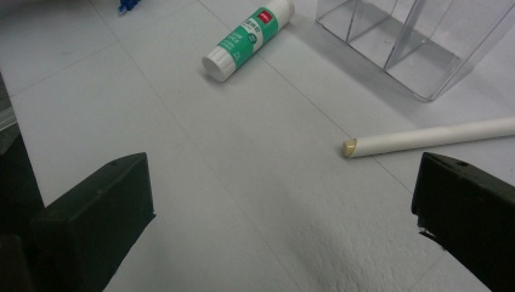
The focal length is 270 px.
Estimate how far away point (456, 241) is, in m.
0.076
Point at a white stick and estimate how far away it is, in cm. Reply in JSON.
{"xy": [496, 128], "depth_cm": 17.4}
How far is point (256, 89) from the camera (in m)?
0.215
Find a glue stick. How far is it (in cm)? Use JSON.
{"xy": [237, 48], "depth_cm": 20.9}
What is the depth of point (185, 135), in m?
0.200
